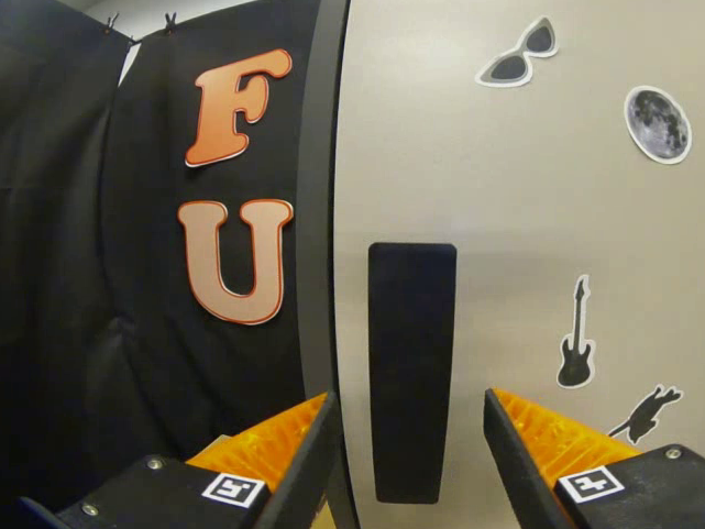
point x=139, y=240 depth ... 0.817 m
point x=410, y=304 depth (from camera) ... 0.151 m
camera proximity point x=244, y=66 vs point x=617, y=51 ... point x=617, y=51
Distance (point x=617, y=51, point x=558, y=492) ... 0.227 m
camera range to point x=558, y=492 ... 0.060 m
